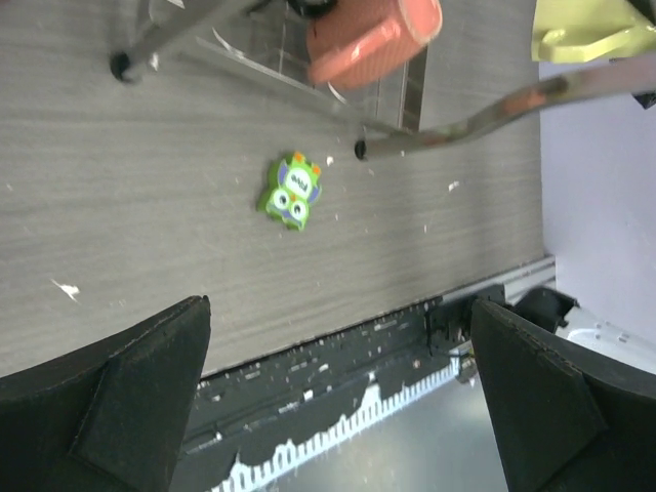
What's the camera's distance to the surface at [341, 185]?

50.7 cm

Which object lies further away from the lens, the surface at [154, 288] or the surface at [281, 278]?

the surface at [281, 278]

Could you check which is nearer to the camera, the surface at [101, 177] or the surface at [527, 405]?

the surface at [527, 405]

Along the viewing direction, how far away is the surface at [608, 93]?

26.6 cm

